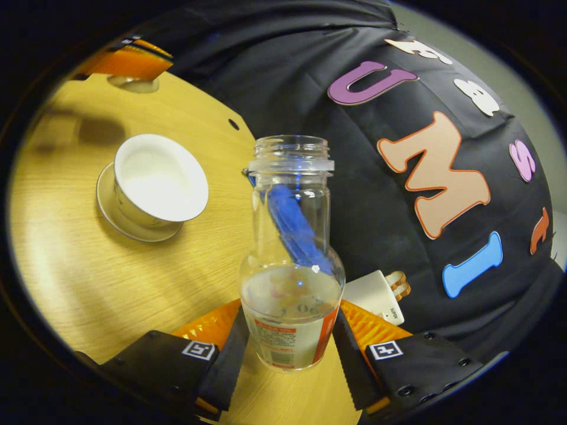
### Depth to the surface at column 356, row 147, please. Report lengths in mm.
519

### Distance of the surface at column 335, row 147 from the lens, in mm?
547

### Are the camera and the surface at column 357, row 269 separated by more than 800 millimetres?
nope

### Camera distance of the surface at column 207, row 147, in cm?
37.0

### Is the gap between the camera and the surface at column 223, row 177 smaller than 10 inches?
nope

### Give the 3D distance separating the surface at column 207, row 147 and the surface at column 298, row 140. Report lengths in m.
0.365

